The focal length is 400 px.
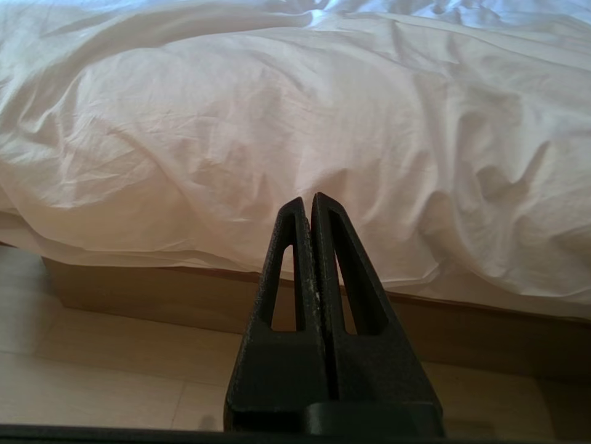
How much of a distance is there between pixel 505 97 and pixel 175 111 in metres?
0.437

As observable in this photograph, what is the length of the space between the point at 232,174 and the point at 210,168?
28 millimetres

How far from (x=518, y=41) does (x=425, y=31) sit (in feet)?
0.484

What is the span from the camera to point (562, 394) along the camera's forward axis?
928 millimetres

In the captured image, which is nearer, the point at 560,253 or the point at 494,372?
the point at 560,253

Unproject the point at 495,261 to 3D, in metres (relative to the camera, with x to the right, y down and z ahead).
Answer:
(0.264, 0.052, 0.553)

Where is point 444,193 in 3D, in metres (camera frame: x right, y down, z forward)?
(0.177, -0.033, 0.497)

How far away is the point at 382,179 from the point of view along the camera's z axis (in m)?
0.499

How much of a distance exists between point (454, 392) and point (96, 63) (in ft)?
3.045

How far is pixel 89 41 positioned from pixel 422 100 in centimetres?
46.0

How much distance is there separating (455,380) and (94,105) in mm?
899

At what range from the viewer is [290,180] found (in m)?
0.511

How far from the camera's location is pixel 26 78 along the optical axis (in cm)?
50.8

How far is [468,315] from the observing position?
808mm

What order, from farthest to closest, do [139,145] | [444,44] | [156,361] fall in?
[156,361] > [444,44] > [139,145]

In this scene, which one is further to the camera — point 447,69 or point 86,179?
point 447,69

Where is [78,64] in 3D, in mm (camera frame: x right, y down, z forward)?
(-294, -213, 533)

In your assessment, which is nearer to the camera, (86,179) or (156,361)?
(86,179)

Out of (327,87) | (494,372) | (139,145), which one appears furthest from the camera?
(494,372)

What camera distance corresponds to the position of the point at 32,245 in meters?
0.645

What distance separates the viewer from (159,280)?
0.819 meters

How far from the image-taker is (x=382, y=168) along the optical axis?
498 millimetres

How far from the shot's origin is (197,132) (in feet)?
1.657
